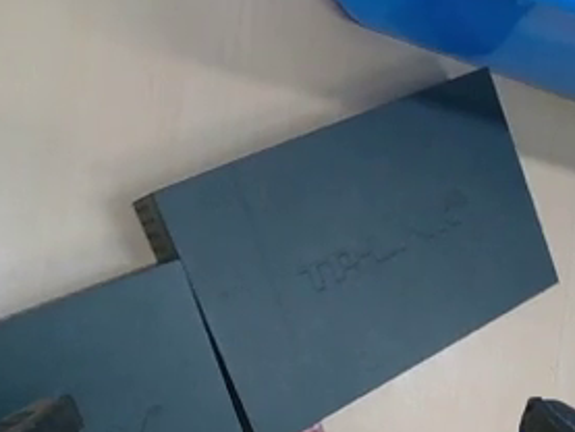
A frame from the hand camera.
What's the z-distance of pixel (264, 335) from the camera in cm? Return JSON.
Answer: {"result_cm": 28.8}
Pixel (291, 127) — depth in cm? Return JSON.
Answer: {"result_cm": 33.1}
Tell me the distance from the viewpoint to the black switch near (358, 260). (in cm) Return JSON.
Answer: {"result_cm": 30.8}
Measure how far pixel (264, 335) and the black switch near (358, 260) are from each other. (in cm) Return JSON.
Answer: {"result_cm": 4.8}
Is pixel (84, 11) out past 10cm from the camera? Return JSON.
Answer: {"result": true}
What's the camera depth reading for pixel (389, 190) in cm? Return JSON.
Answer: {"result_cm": 31.9}
